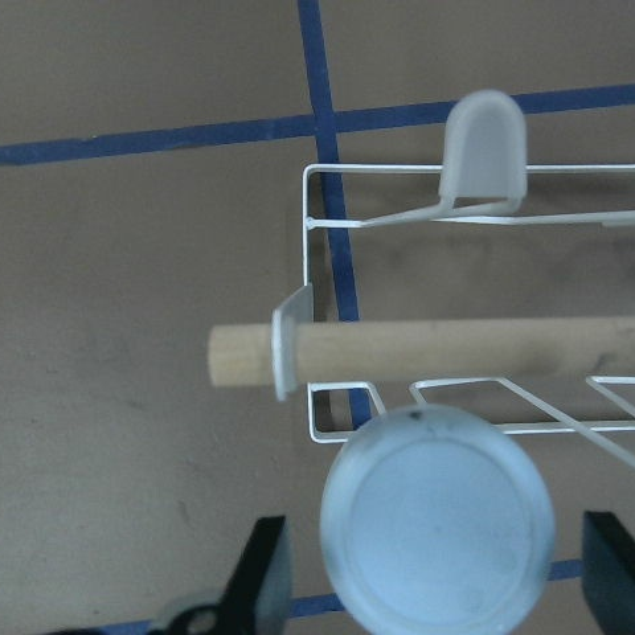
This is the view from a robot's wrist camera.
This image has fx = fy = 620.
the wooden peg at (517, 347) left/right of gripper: right
